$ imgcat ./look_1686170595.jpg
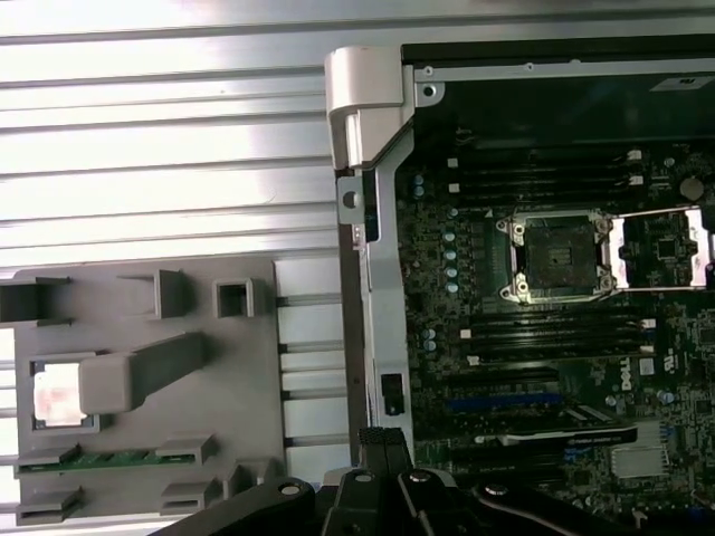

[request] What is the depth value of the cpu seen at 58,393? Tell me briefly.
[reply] Maybe 13.8 in.
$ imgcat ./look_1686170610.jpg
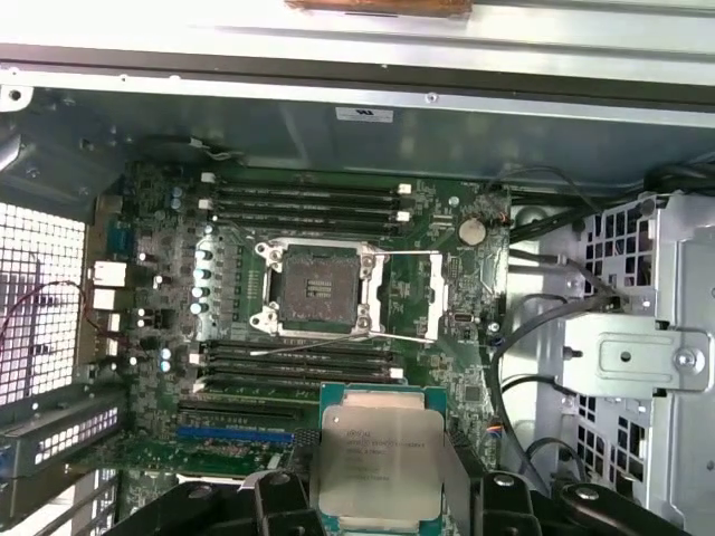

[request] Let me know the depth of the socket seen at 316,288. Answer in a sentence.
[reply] It's 13.3 in away.
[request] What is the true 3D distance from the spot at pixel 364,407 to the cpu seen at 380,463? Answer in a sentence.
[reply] The distance is about 0.8 in.
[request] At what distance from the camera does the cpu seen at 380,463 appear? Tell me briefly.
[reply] 6.0 in or so.
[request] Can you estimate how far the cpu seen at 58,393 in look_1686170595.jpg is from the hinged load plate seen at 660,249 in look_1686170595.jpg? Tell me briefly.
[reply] About 19.9 in.
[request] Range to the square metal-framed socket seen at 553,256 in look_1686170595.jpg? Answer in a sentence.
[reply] It's roughly 14.2 in from the lens.
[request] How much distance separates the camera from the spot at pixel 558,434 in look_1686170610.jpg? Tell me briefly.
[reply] Looks like 13.7 in.
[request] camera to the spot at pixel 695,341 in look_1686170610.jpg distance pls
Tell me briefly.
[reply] About 10.1 in.
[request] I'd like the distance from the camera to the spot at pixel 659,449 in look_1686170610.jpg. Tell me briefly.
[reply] 10.1 in from the camera.
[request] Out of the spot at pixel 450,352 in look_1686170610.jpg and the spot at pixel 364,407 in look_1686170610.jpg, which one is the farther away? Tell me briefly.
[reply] The spot at pixel 450,352 in look_1686170610.jpg, I'd say.
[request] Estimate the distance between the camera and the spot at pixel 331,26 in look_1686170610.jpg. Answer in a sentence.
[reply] It's about 14.7 in away.
